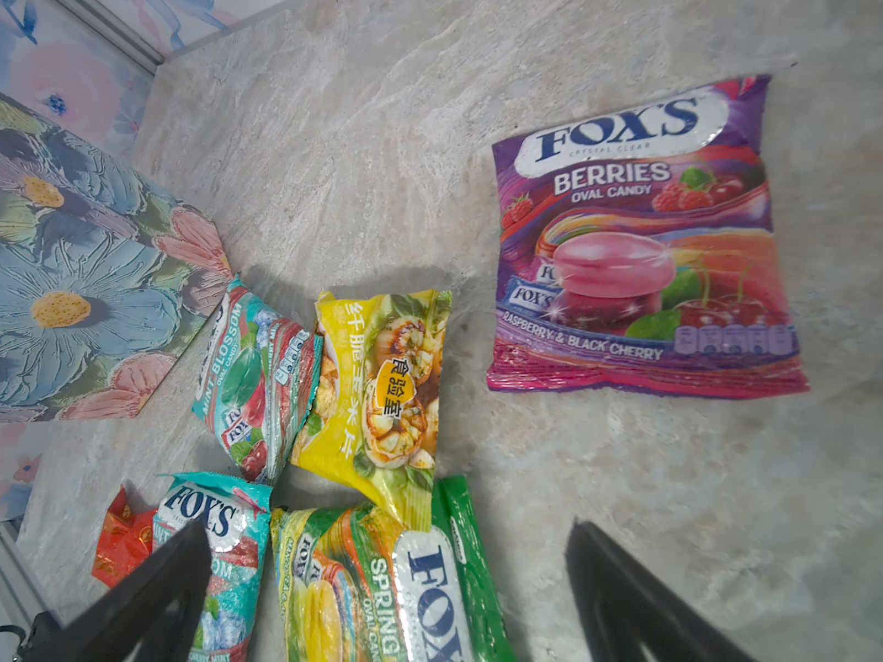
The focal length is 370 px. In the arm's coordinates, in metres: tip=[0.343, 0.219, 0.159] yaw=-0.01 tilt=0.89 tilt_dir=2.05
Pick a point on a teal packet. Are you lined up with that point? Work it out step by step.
Teal packet: pixel (255, 394)
Spot straight below the gripper: (512, 488)
Error right in the image ≈ -0.190 m
Error up in the image ≈ 0.062 m
Image right, in the arm's axes = (cos(yaw), sin(yaw)) = (cos(-0.01), sin(-0.01)) = (1.000, -0.010)
Image up, in the arm's axes = (-sin(yaw), cos(yaw)) = (0.010, 1.000)
Move = error right × image right + error up × image up = -0.190 × (1.000, -0.010) + 0.062 × (0.010, 1.000) = (-0.189, 0.064) m
New position = tip + move = (0.343, 0.219) + (-0.189, 0.064) = (0.154, 0.283) m
Length of the move = √((-0.189)² + 0.064²) = 0.200 m
Lined up (within 0.02 m)? 0.200 ≥ 0.02, so no
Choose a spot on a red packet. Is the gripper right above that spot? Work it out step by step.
Red packet: pixel (122, 550)
Spot straight below the gripper: (512, 488)
Error right in the image ≈ -0.372 m
Error up in the image ≈ -0.067 m
Image right, in the arm's axes = (cos(yaw), sin(yaw)) = (cos(-0.01), sin(-0.01)) = (1.000, -0.010)
Image up, in the arm's axes = (-sin(yaw), cos(yaw)) = (0.010, 1.000)
Move = error right × image right + error up × image up = -0.372 × (1.000, -0.010) + (-0.067) × (0.010, 1.000) = (-0.373, -0.063) m
New position = tip + move = (0.343, 0.219) + (-0.373, -0.063) = (-0.030, 0.156) m
Length of the move = √((-0.373)² + (-0.063)²) = 0.378 m
Lined up (within 0.02 m)? 0.378 ≥ 0.02, so no
